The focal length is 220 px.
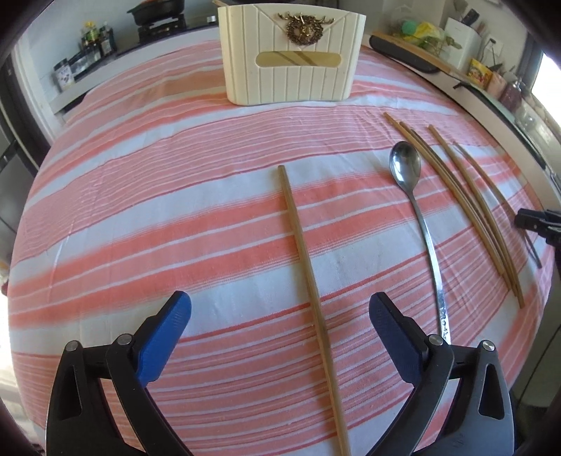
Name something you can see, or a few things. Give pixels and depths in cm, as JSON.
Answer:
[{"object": "spoon", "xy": [417, 210], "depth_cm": 15.0}, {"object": "lone chopstick", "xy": [305, 267], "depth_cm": 12.7}, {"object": "cream holder", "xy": [291, 70], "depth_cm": 18.5}, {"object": "striped cloth", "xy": [140, 210], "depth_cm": 14.2}]

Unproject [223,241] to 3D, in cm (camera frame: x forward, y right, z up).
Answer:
(13.3, -3.5, -0.6)

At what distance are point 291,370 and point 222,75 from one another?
1.215 ft

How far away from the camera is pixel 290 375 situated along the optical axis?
96 mm

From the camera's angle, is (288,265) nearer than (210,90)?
Yes

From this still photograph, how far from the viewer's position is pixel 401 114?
9.05 inches

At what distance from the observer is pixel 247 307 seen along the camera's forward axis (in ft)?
0.375

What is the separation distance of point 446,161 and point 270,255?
23.3 centimetres

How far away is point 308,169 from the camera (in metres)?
0.165

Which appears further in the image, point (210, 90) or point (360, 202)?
point (210, 90)

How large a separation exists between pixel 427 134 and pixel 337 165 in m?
0.171

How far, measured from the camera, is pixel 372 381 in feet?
0.302

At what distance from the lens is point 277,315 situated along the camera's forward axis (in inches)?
4.43

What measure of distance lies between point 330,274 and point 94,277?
0.167 meters

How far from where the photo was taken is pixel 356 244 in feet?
0.442

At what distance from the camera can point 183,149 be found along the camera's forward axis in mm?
175

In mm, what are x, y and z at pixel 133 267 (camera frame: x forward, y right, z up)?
(121, -97, -24)

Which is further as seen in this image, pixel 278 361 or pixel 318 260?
pixel 318 260
